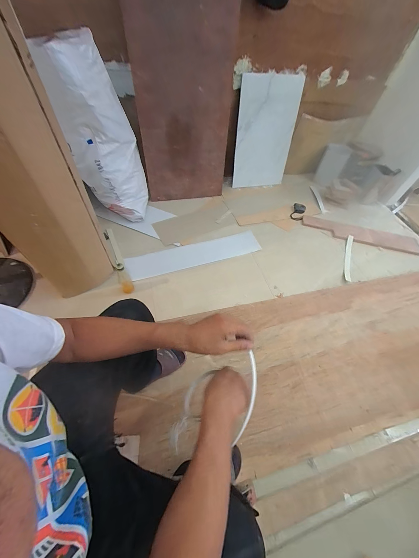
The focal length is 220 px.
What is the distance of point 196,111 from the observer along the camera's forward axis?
3.691 feet

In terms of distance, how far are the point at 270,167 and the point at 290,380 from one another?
142.6 cm

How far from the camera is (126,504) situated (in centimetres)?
34.6

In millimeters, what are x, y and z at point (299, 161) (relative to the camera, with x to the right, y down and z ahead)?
(679, -882, 1631)

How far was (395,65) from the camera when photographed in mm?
1266

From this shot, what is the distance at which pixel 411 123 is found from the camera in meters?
1.298

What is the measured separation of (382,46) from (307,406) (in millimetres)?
1928

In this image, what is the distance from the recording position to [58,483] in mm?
298

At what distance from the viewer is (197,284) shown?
3.576 ft

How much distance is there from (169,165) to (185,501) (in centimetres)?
145.8

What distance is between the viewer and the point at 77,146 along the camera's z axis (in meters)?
0.986

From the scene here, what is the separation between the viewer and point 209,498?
0.279m

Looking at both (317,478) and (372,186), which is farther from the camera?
(372,186)

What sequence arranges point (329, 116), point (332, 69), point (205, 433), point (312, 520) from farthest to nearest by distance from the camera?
point (329, 116) → point (332, 69) → point (312, 520) → point (205, 433)

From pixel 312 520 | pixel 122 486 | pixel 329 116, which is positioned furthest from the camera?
pixel 329 116

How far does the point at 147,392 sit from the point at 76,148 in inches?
43.48

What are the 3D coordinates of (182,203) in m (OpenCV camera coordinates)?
(-0.178, -0.503, 1.453)

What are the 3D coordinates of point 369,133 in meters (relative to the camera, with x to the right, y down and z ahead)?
(1.049, -0.958, 1.425)

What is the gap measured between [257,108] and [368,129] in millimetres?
766

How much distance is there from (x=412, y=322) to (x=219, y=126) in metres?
1.453

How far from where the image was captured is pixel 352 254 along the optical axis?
4.353 feet

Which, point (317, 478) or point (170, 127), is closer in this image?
point (317, 478)
